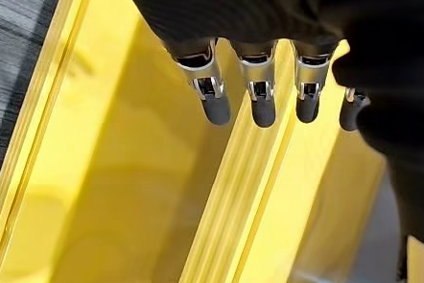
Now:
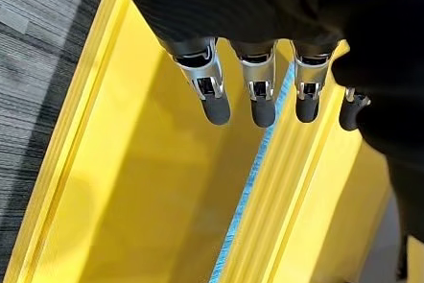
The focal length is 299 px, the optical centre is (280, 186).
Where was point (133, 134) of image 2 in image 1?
[107, 120]
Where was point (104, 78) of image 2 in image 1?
[70, 57]
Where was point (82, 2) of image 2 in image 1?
out of view
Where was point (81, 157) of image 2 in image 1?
[47, 143]
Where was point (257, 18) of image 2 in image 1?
on the gripper
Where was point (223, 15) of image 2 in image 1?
on the gripper
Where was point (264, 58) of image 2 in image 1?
on the gripper
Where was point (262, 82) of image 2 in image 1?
on the gripper
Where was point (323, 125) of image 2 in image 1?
hidden
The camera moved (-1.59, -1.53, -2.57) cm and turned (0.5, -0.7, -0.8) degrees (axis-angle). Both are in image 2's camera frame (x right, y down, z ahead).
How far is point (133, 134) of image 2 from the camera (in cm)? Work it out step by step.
In image 1: (107, 120)
Lens distortion: small
Corrected for the turn = (107, 120) rotated by (-0.5, 0.7, 0.8) degrees = (113, 121)
Parallax in x = 113 − 133 = -20 px
Pixels from centre = 113 − 280 = -167 px
Depth = (focal length × move right − pixels from centre × move ahead) ÷ parallax = (299 × (-1.59) − (-167) × (-2.57)) ÷ (-20) = (-475.41 − 429.19) ÷ (-20) = -904.6 ÷ (-20) = 45.2 cm
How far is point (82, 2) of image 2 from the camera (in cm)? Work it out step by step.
In image 1: out of view, so can't triangulate
Estimated depth ≈ 52.8 cm
